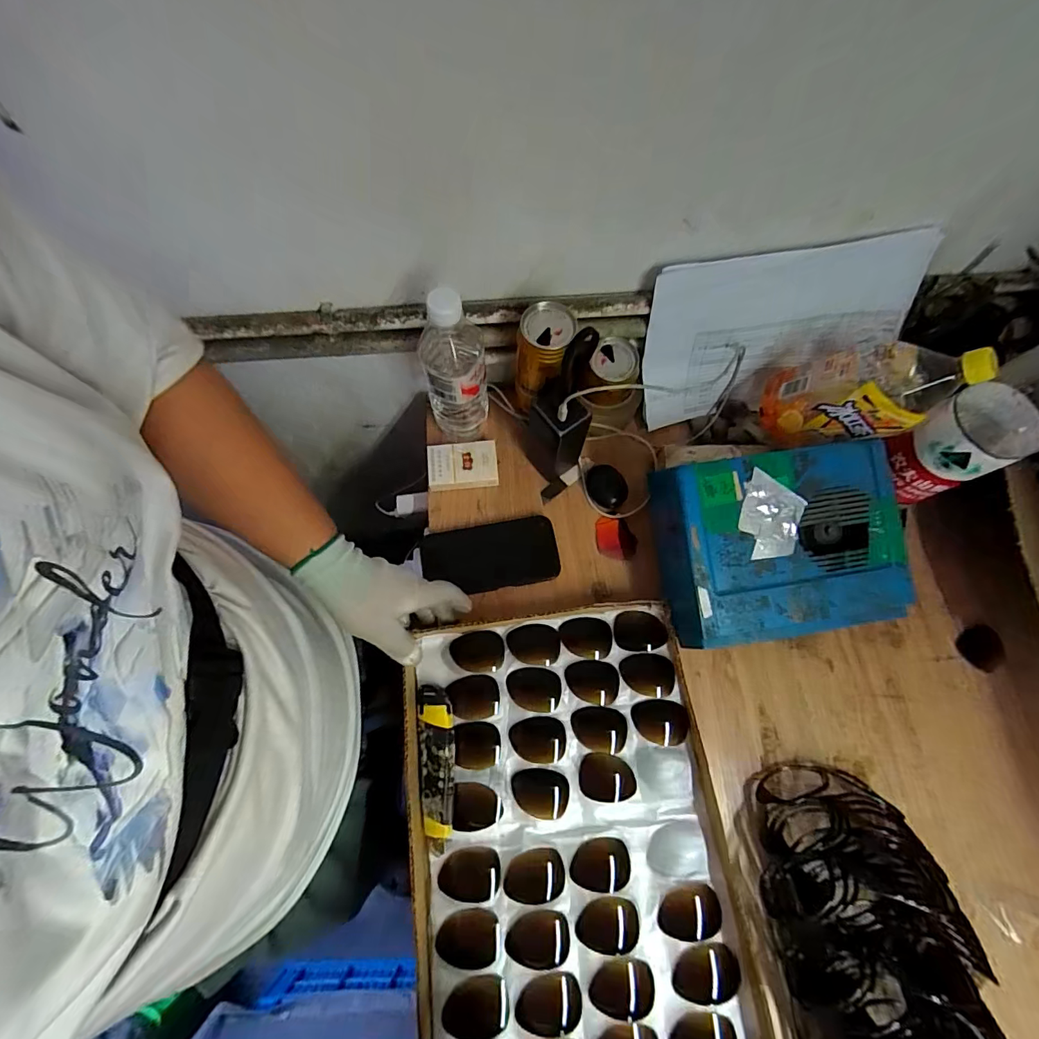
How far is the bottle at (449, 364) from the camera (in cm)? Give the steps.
Edges: (435, 288), (473, 440)
True size ≈ 18.1 cm
Size in the image = √((473 − 435)² + (440 − 288)²) = 157 px
Focal length ≈ 460 px
Distance from the camera = focal length × true size / size in the image = 460 × 18.1 / 157 = 53.0 cm
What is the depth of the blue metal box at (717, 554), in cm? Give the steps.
Edges: (657, 564), (903, 523)
True size ≈ 28.3 cm
Size in the image = √((903 − 657)² + (564 − 523)²) = 249 px
Distance from the camera = focal length × true size / size in the image = 460 × 28.3 / 249 = 52.3 cm
